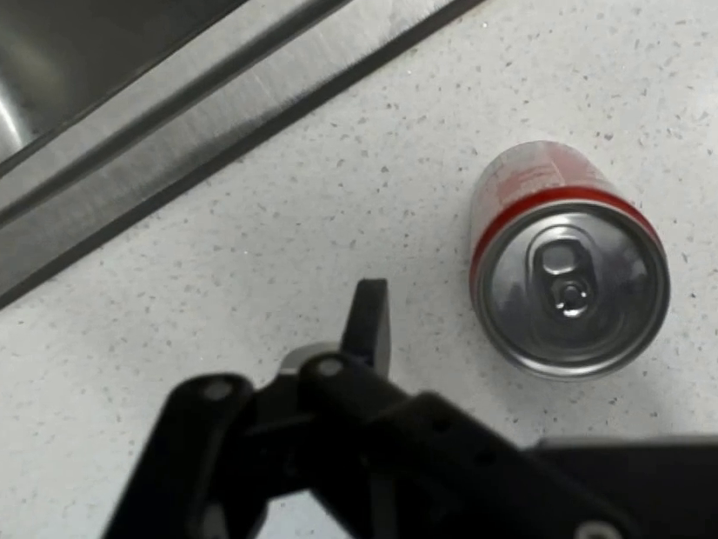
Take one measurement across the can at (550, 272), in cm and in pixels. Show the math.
Physical size ≈ 5.6 cm
Opposite edges: (487, 335), (625, 199)
Size in the image = √((625 − 487)² + (335 − 199)²) = 194 px
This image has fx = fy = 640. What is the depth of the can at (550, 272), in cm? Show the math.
Depth = focal length × physical size / size in the image = 640 × 5.6 / 194 = 18.5 cm
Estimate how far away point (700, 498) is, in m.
0.087
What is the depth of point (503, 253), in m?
0.183
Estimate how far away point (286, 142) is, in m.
0.284
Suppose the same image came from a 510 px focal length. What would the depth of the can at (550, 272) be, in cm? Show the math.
Depth = focal length × physical size / size in the image = 510 × 5.6 / 194 = 14.7 cm
